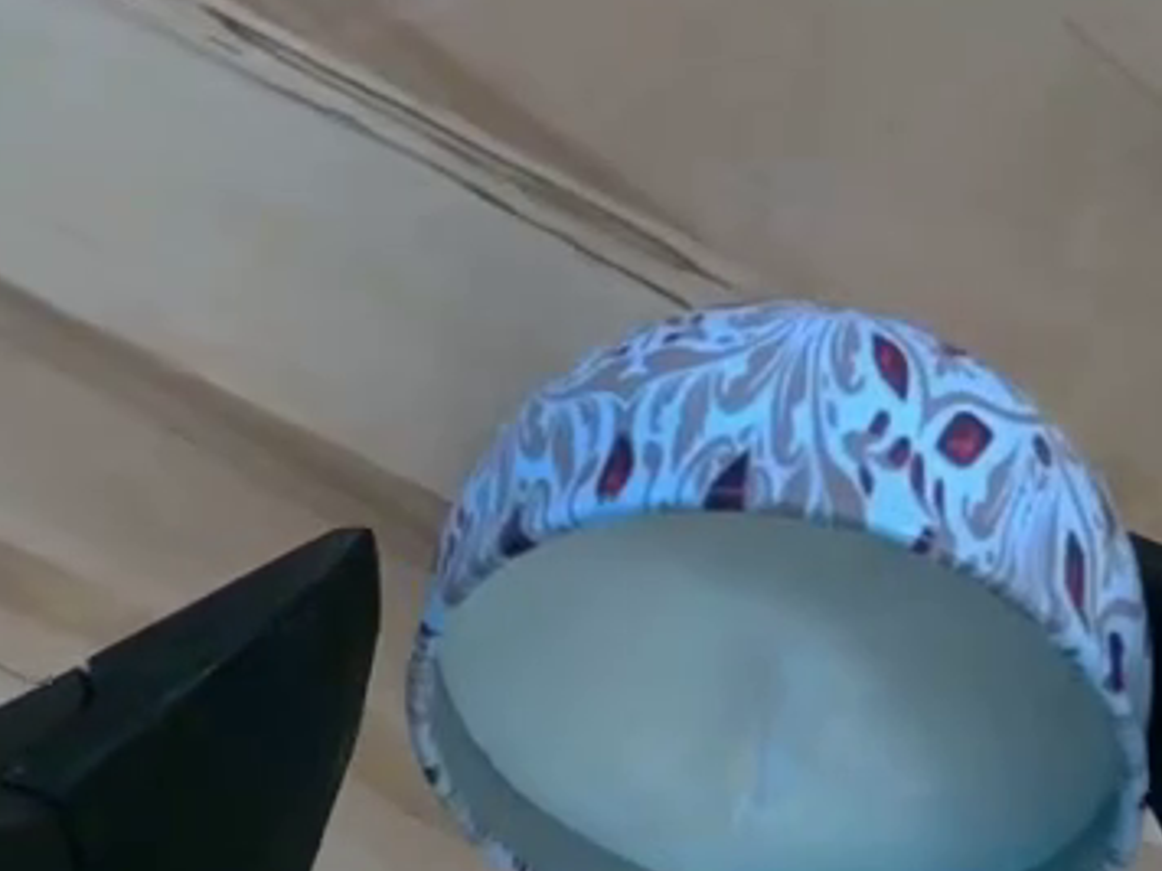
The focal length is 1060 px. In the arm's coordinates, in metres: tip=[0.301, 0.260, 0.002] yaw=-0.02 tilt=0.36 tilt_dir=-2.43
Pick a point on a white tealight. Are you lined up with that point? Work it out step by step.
White tealight: pixel (762, 696)
Where the gripper would land: (749, 570)
Error right in the image ~ 0.005 m
Error up in the image ~ 0.001 m
Image right, in the arm's axes = (cos(yaw), sin(yaw)) = (cos(-0.02), sin(-0.02)) = (1.000, -0.020)
Image up, in the arm's axes = (-sin(yaw), cos(yaw)) = (0.020, 1.000)
Move = error right * image right + error up * image up = 0.005 * (1.000, -0.020) + 0.001 * (0.020, 1.000) = (0.005, 0.001) m
Goal = tip + move = (0.301, 0.260) + (0.005, 0.001) = (0.306, 0.261) m
Distance to move = sqrt(0.005**2 + 0.001**2) = 0.005 m
Lined up (within 0.02 m)? 0.005 < 0.02, so yes
